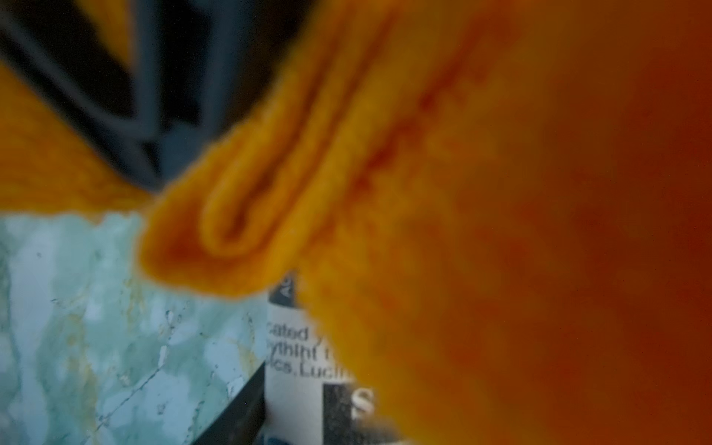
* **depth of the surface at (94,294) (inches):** 4.3
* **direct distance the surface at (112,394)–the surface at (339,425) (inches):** 4.8
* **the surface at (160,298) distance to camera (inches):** 4.2
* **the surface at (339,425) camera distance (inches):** 2.5
